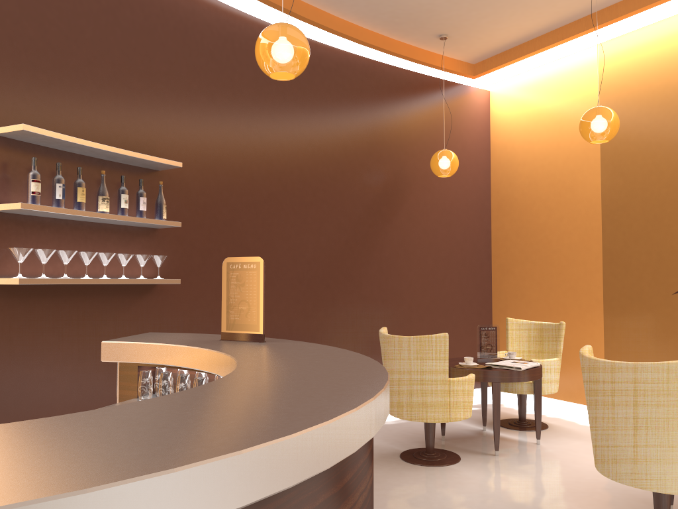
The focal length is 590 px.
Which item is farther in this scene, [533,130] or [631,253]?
[533,130]

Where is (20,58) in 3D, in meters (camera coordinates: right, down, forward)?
(-1.93, -1.19, 3.57)

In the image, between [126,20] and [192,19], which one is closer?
[126,20]

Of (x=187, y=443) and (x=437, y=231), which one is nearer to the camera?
(x=187, y=443)

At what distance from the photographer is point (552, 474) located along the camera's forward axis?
4.24 meters

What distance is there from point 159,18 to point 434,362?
336cm

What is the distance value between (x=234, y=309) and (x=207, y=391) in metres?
1.36

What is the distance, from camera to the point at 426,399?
435 centimetres

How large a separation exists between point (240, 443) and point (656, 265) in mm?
5513

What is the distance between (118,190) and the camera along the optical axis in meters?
4.06

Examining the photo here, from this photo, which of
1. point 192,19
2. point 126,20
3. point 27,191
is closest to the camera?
point 27,191

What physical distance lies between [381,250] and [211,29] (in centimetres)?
278

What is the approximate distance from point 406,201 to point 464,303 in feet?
4.81

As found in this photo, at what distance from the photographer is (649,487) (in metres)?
2.94

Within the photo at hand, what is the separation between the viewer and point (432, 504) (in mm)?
3686

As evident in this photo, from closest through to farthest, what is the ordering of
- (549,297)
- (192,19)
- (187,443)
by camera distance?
(187,443) < (192,19) < (549,297)

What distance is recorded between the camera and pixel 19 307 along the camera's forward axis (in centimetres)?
353

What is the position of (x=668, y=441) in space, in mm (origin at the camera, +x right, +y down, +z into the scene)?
(1614, 917, 2877)

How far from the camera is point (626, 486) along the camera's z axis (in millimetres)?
4000

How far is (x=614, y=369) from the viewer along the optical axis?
3027 mm

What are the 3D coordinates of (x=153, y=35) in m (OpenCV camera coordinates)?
(-1.42, -1.68, 4.50)

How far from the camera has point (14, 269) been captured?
351 cm

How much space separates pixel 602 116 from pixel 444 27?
2.19m
